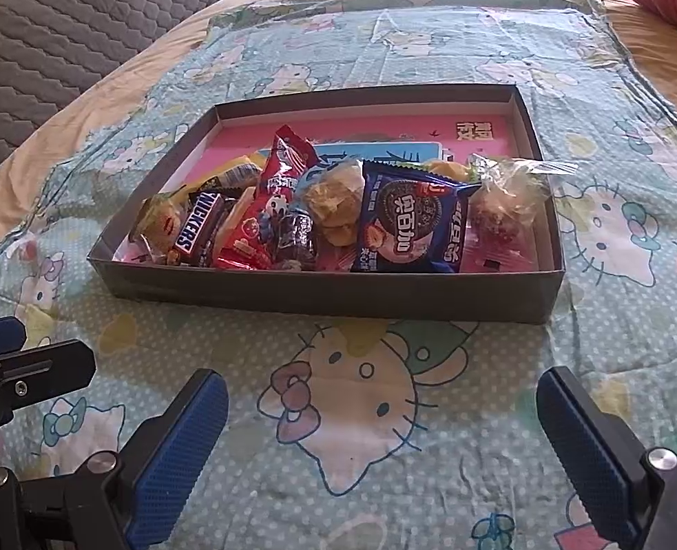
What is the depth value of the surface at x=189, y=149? 0.374 m
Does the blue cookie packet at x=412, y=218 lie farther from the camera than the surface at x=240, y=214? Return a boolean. false
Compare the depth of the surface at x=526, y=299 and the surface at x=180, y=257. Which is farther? the surface at x=180, y=257
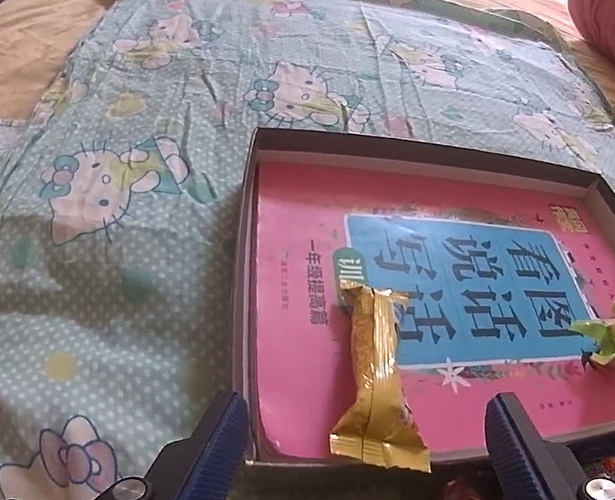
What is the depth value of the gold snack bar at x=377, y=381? 0.173 m
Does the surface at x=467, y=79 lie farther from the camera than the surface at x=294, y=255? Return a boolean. true
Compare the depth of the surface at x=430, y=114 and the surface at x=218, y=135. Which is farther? the surface at x=430, y=114
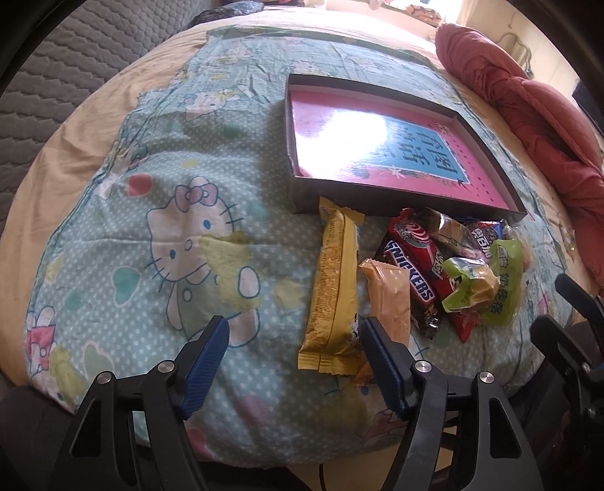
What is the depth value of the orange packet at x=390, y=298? 0.126 m
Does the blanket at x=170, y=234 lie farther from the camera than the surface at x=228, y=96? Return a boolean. false
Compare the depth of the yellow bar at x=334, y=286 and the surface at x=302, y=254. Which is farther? the surface at x=302, y=254
